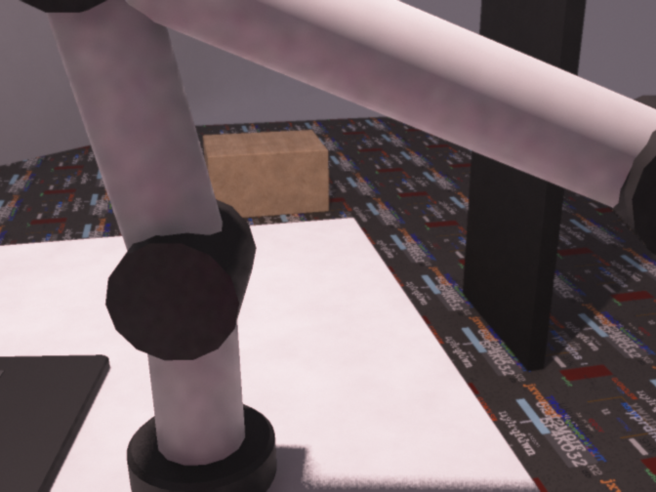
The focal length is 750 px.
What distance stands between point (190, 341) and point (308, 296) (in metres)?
0.39

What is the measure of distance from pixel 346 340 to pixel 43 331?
0.32 m

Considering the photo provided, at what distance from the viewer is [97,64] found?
43.9cm

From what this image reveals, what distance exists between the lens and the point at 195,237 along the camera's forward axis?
0.48 m

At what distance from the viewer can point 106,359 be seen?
72.7 cm

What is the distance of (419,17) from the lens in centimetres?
42.8

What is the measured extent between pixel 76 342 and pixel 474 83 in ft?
1.74

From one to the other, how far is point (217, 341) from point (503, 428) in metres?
1.36

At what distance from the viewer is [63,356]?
73.2cm

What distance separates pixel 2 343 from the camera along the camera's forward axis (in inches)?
30.81

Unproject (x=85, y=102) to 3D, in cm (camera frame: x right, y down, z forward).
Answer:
(-14.3, -8.5, 45.3)

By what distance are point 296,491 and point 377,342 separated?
0.766 ft

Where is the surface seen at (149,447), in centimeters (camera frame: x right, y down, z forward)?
(-13.1, 14.9, 56.4)

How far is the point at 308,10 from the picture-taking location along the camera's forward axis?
0.41 meters

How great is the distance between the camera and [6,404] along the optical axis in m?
0.66

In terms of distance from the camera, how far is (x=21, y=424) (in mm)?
634

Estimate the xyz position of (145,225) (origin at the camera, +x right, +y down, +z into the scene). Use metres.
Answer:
(-0.113, -0.013, 0.476)
